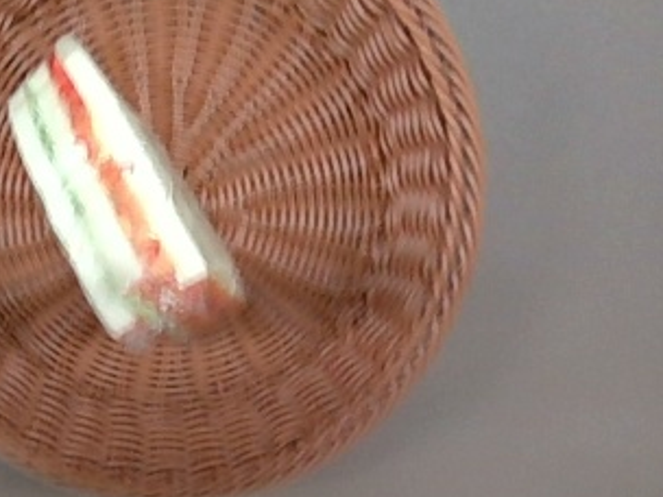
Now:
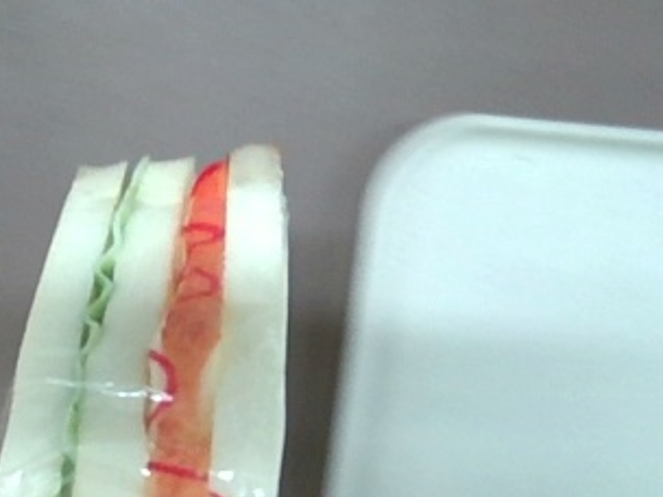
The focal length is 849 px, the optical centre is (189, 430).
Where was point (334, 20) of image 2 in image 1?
out of view
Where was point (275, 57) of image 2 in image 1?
out of view
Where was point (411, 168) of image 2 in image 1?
out of view
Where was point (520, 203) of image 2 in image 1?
out of view
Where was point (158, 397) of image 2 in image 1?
out of view
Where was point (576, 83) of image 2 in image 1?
out of view
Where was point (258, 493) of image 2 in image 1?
out of view
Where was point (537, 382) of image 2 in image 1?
out of view
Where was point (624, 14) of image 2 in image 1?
out of view
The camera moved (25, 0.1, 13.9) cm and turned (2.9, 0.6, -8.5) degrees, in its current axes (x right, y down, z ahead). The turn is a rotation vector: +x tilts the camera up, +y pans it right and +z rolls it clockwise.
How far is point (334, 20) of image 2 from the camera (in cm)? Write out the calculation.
Match in image 1: out of view, so can't triangulate
Depth by eye ≈ 27.9 cm
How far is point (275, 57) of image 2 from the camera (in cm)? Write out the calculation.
Match in image 1: out of view, so can't triangulate
Depth by eye ≈ 28.4 cm
